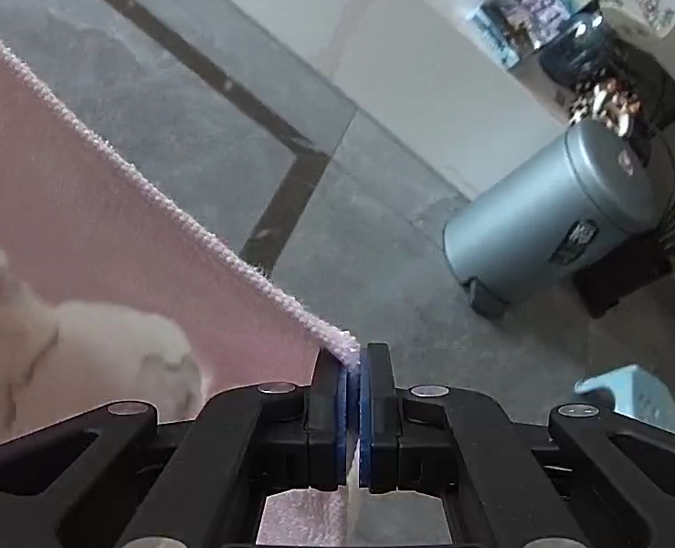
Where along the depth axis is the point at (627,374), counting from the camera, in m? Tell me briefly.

That's 1.27 m.

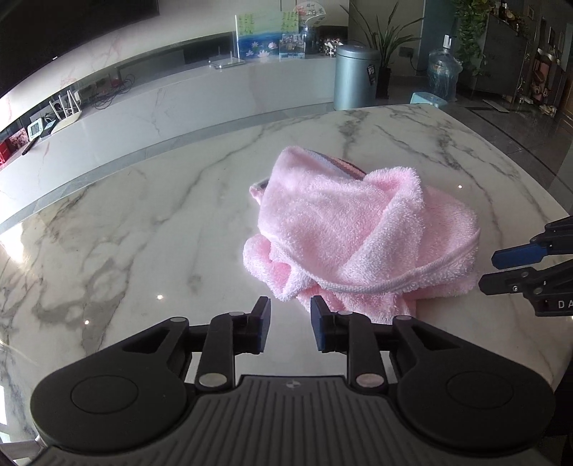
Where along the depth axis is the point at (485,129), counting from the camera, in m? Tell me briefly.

That's 1.31 m.

